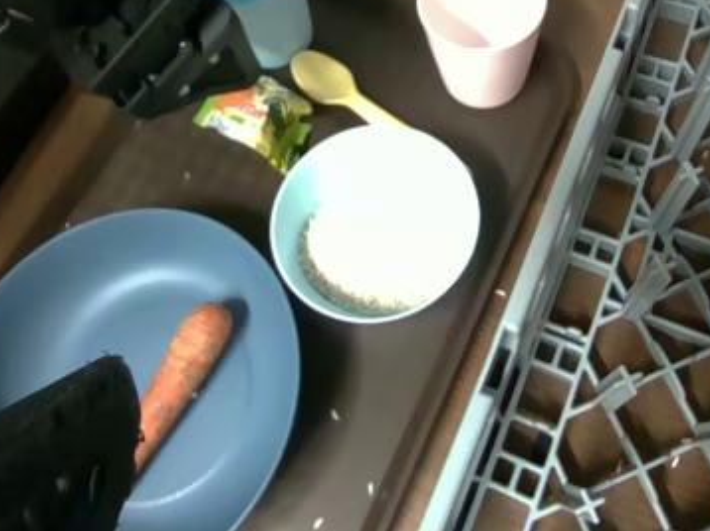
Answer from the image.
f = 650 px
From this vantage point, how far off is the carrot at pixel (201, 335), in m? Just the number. 0.366
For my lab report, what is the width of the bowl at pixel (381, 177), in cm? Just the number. 12.1
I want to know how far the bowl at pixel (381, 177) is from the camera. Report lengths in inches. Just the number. 16.1
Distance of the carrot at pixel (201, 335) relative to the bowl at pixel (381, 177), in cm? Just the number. 14.1
